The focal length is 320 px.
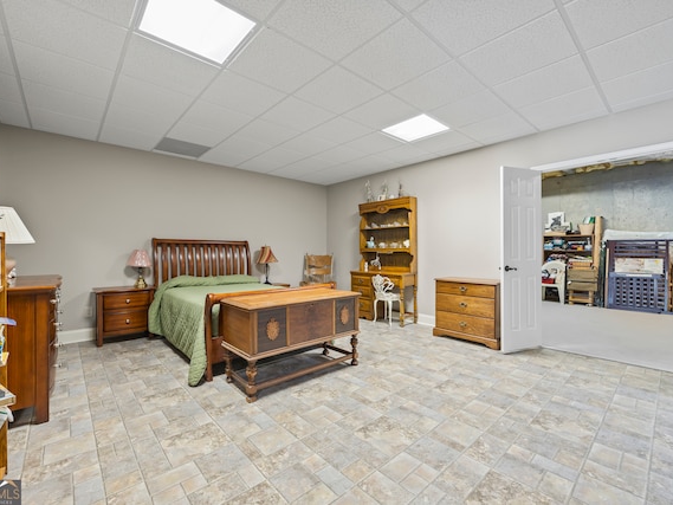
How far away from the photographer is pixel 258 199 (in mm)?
5939

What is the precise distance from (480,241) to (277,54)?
3.69 metres

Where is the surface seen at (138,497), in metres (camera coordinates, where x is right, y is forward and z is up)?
(-0.98, 1.53, -1.21)

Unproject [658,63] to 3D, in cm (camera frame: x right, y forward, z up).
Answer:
(253, 261, 150)

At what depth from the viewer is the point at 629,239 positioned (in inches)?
279

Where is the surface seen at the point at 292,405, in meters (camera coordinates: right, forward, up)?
(-0.36, 2.52, -1.22)

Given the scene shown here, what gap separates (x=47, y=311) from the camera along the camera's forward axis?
225 centimetres

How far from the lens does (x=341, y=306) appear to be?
3.25 metres

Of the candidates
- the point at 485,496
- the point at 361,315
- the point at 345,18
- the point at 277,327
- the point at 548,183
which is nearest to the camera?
the point at 485,496

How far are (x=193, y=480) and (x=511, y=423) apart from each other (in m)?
2.09

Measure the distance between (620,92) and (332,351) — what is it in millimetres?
3924

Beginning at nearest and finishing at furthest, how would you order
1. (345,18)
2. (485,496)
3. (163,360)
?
(485,496) → (345,18) → (163,360)

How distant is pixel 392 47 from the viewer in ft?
7.64

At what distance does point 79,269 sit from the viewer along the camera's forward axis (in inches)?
162

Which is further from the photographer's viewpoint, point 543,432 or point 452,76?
point 452,76

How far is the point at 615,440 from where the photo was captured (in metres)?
2.11

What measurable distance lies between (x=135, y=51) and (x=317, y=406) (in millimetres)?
3029

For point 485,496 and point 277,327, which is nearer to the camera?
point 485,496

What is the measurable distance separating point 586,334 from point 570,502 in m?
4.10

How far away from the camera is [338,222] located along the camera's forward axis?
269 inches

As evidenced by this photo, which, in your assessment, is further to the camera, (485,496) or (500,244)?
(500,244)

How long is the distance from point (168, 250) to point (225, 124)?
2201mm

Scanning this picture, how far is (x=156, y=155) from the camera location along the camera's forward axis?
4.75 meters
